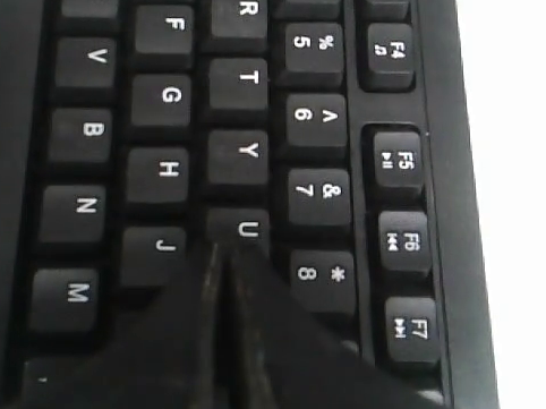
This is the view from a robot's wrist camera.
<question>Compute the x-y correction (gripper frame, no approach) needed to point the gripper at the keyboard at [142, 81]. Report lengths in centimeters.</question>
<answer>2.0 centimeters left; 4.2 centimeters up</answer>
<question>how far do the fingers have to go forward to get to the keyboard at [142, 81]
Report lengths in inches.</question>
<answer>about 1.3 inches</answer>
